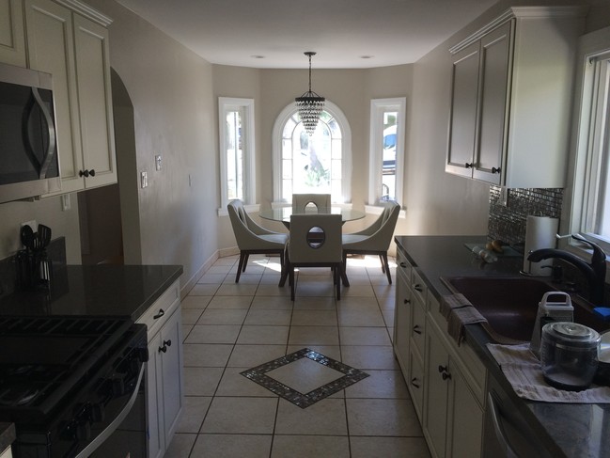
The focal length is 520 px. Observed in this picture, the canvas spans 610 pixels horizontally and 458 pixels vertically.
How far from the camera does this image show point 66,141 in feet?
6.89

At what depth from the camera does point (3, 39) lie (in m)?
1.68

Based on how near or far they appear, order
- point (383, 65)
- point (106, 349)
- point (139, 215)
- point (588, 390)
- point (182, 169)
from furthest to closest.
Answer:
point (383, 65) > point (182, 169) > point (139, 215) > point (106, 349) > point (588, 390)

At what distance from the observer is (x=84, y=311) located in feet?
6.57

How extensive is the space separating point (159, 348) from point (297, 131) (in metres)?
5.02

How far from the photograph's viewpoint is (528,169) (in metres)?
2.40

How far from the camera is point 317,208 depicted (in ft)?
20.1

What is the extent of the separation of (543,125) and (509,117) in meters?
0.17

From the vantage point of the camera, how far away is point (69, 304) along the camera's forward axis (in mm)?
2104

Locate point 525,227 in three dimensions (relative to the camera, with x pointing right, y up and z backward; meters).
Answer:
(1.15, 0.01, -2.70)

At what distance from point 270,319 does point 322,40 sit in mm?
2510

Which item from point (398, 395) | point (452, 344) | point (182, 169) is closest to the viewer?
point (452, 344)

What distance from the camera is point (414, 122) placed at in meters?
5.95

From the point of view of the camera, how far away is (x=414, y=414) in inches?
113

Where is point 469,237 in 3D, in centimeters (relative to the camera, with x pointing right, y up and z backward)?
(110, -6, -346)

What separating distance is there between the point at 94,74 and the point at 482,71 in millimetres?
1895

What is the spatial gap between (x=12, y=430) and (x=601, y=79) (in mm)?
2491

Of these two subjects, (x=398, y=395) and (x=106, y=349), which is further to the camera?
(x=398, y=395)

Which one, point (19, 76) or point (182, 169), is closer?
point (19, 76)

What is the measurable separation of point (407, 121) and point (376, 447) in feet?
14.5

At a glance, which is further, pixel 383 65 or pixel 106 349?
pixel 383 65

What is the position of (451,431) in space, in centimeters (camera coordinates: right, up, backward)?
(57, -78, -200)

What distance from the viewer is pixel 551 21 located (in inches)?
89.3
